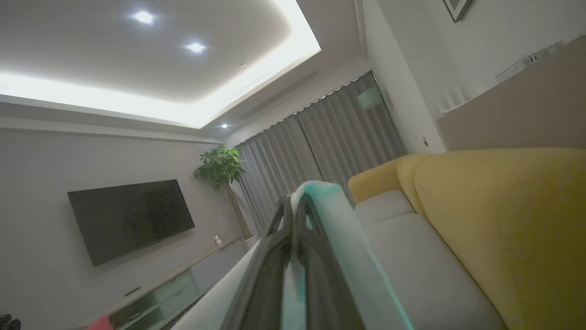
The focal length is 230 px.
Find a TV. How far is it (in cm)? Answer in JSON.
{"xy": [131, 217], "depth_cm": 243.7}
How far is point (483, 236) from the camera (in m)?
0.54
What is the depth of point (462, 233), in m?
0.72
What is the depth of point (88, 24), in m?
1.76
